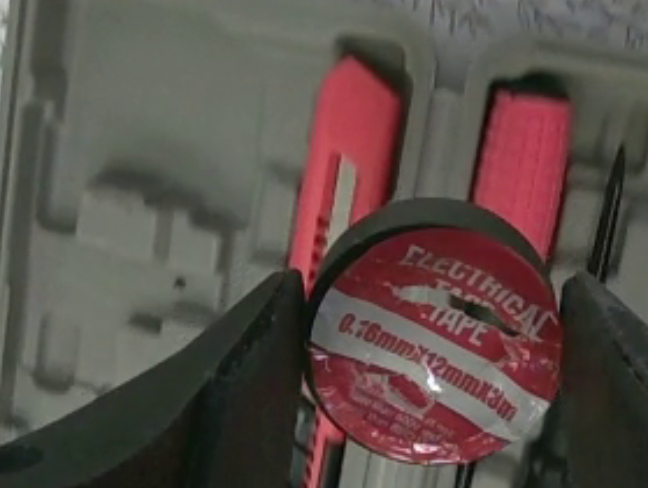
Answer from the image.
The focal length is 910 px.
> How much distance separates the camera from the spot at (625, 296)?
225 mm
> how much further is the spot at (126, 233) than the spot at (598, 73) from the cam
51 mm
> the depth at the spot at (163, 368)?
106 mm
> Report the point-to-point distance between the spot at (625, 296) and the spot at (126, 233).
137 mm
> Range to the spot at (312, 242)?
250 mm
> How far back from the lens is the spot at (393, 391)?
144 mm
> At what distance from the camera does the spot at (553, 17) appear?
237 mm
